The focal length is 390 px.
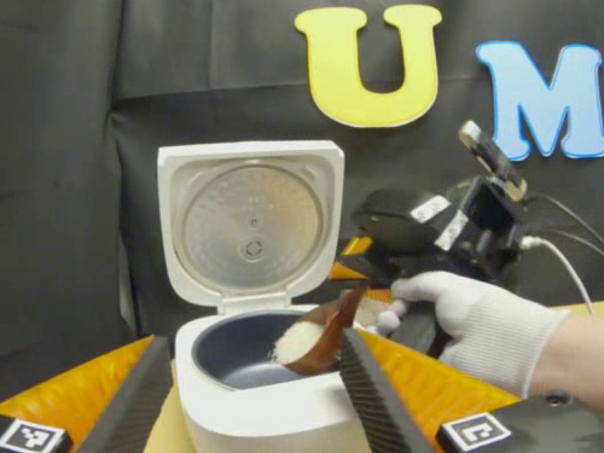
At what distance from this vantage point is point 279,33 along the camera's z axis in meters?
0.830

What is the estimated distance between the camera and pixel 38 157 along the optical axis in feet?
2.277

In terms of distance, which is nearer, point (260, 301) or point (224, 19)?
point (260, 301)

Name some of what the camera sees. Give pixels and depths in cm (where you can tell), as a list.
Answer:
- lid (250, 221): 52.5 cm
- wooden spoon (327, 344)
- rice cooker (269, 437): 31.6 cm

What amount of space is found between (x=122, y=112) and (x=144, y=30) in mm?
276

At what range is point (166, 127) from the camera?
901mm

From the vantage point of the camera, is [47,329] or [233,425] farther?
[47,329]

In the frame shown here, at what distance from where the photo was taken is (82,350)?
821mm

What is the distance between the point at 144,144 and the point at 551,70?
107.7cm

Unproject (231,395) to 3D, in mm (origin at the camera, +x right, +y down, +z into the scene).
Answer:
(-67, 207, 369)

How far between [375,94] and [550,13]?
1.883 feet

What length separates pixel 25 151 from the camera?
2.169ft

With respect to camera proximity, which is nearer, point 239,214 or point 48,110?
point 239,214

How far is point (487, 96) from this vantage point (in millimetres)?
793

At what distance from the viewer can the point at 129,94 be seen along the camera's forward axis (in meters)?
0.890

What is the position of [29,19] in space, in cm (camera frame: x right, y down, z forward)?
(-61.3, -51.4, 58.8)

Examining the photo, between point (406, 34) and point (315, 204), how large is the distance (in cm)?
57.3

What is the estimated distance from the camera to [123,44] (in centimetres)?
87.0
